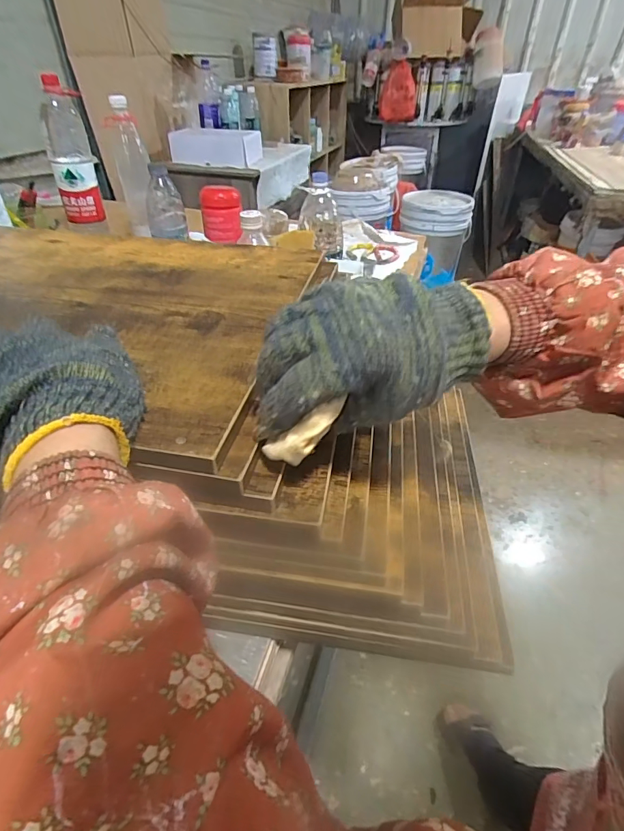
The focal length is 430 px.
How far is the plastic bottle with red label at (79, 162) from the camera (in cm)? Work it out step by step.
Endpoints: (46, 72), (93, 231)
Physical span ≈ 38.4 cm
Span in pixels = sqrt((93 - 46)^2 + (231 - 72)^2) = 166 px
Depth = focal length * physical span / span in pixels = 430 * 38.4 / 166 = 99.5 cm
